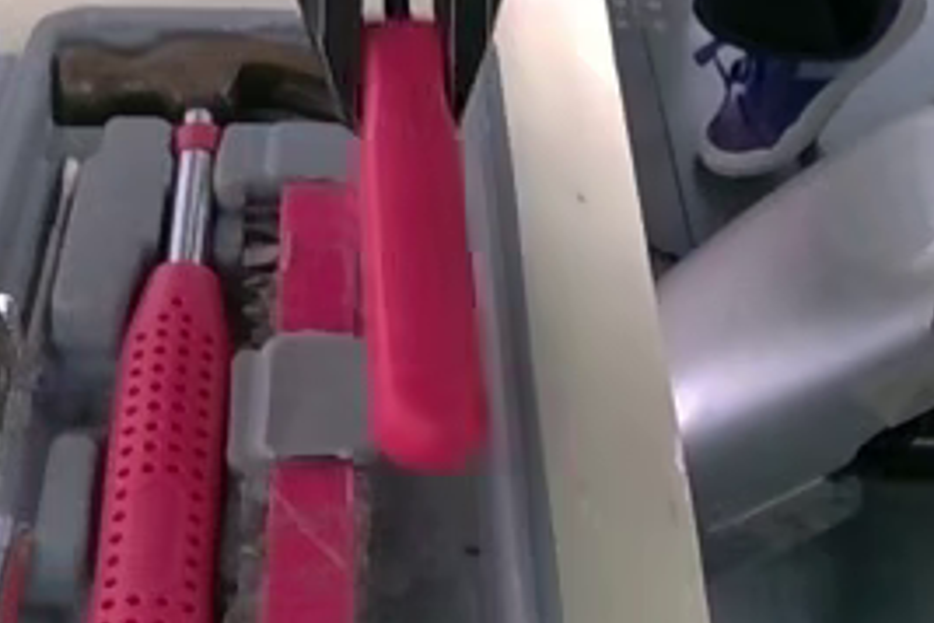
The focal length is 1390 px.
How wide should I open the fingers to get around the pink grip at column 418, row 285? around 1.8 centimetres
What is the depth value of the pink grip at column 418, row 285? around 23.1 centimetres
The hammer — depth? around 33.1 centimetres
